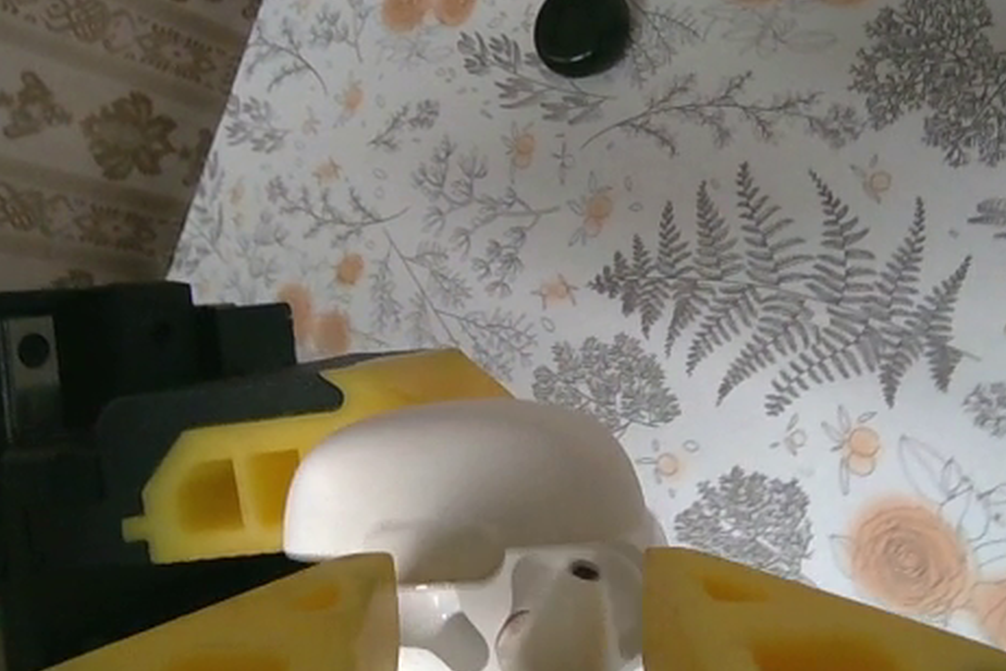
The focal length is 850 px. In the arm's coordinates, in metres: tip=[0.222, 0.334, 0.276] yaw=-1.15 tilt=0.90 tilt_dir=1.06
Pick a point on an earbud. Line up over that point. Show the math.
Earbud: pixel (569, 626)
Going straight down, the gripper lands at: (534, 586)
Gap right in the picture ~ 0.005 m
Gap up in the picture ~ -0.004 m
Picture right, in the arm's axes = (cos(yaw), sin(yaw)) = (cos(-1.15), sin(-1.15)) = (0.408, -0.913)
Picture up, in the arm's axes = (-sin(yaw), cos(yaw)) = (0.913, 0.408)
Move = gap right * picture right + gap up * picture up = 0.005 * (0.408, -0.913) + (-0.004) * (0.913, 0.408) = (-0.002, -0.006) m
Target = tip + move = (0.222, 0.334) + (-0.002, -0.006) = (0.220, 0.328) m
Distance to move = sqrt((-0.002)**2 + (-0.006)**2) = 0.006 m
Lined up already (within 0.02 m)? 0.006 < 0.02, so yes
